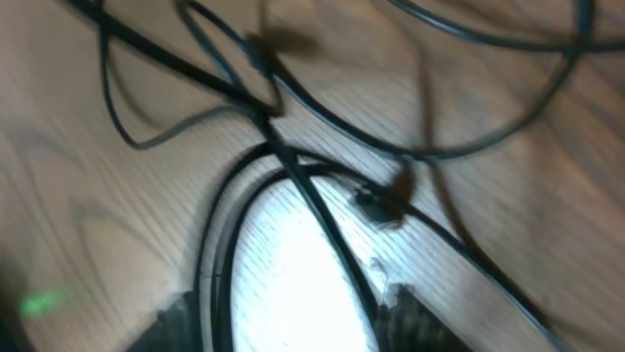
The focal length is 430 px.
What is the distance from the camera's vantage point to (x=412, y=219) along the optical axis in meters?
0.21

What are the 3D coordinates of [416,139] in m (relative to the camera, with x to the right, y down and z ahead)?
(0.048, -0.017, 0.203)

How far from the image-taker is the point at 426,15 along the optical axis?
19.5cm

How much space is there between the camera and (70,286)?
0.33m

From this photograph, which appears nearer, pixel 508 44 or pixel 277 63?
pixel 508 44

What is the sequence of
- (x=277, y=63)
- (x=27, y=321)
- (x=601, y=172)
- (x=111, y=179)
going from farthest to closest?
(x=27, y=321)
(x=111, y=179)
(x=277, y=63)
(x=601, y=172)

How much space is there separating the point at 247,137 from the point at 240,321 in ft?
0.37

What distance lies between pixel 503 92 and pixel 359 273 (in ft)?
0.36

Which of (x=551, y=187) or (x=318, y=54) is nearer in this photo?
(x=551, y=187)

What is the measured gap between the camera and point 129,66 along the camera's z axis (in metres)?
0.28

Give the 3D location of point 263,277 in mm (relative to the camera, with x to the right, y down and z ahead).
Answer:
(-29, 59, 249)

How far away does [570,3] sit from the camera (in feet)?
0.56

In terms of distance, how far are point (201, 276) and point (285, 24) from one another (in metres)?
0.16

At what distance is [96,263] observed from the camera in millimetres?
315

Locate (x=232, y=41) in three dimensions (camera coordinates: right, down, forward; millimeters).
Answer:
(-45, -76, 240)

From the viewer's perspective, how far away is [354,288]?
22.4cm

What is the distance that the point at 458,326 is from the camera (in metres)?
0.20

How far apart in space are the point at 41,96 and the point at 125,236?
0.14 meters

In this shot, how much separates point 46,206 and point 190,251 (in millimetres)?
155

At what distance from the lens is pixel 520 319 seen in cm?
19.2

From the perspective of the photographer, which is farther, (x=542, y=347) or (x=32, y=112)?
(x=32, y=112)

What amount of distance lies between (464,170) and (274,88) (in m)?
0.11

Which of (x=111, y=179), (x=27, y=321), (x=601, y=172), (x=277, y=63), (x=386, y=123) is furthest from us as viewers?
(x=27, y=321)
